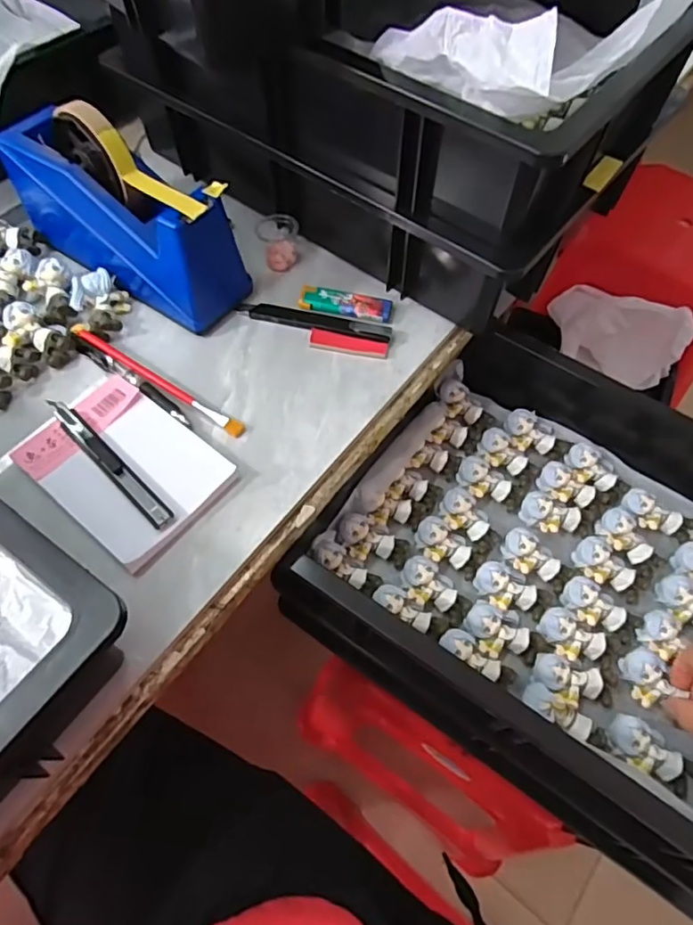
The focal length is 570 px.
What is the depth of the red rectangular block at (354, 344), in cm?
46.3
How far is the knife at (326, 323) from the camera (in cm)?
47.2
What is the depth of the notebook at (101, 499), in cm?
39.6
